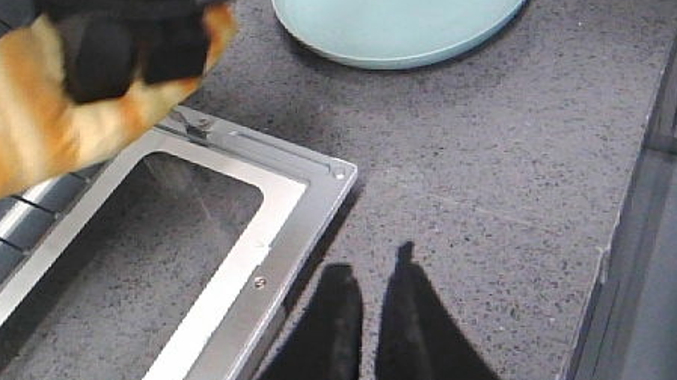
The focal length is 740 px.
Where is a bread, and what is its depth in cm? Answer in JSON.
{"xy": [6, 130], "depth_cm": 29.6}
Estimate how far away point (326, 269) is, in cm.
10.7
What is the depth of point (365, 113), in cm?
49.1
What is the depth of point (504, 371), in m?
0.362
